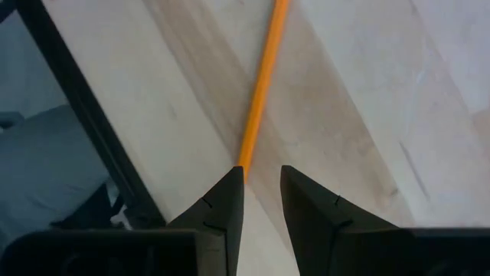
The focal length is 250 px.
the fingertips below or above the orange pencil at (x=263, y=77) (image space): below
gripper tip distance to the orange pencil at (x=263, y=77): 6 centimetres
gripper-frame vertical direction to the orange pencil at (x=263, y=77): up
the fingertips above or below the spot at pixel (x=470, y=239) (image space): above
